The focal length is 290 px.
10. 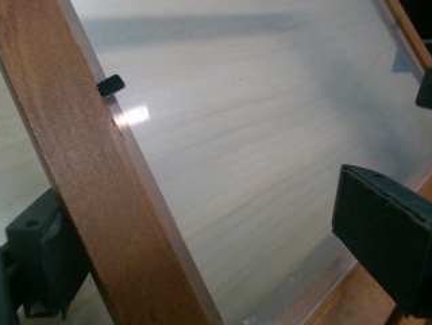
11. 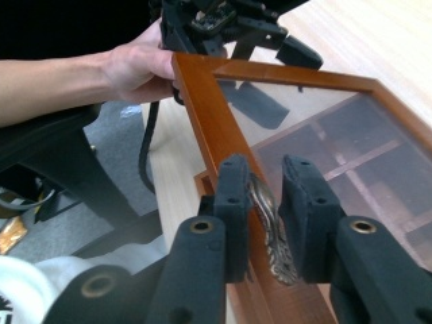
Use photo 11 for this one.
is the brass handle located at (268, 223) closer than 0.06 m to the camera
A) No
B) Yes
A
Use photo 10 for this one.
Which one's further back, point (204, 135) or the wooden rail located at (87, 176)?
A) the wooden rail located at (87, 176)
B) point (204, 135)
B
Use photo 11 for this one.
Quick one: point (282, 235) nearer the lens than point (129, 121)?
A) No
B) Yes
B
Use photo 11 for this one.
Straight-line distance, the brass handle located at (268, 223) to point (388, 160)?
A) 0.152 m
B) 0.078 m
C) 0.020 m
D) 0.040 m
A
